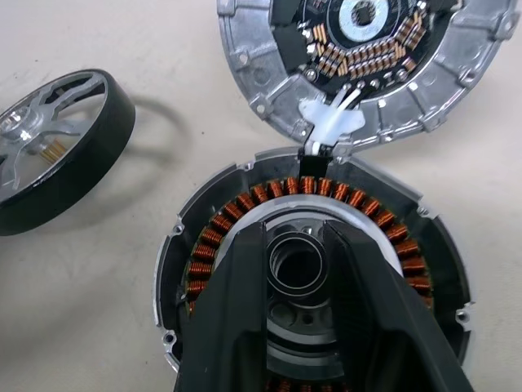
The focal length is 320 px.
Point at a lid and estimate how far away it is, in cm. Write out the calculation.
Position in the image: (298, 53)
Edge pixels: (235, 77), (479, 77)
Size in pixels = 479 − 235 = 244 px
Real size ≈ 8.0 cm
Depth = focal length × real size ÷ size in pixels = 320 × 8.0 ÷ 244 = 10.5 cm
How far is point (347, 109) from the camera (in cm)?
11.1
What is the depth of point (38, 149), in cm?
12.2
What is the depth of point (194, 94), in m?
0.174
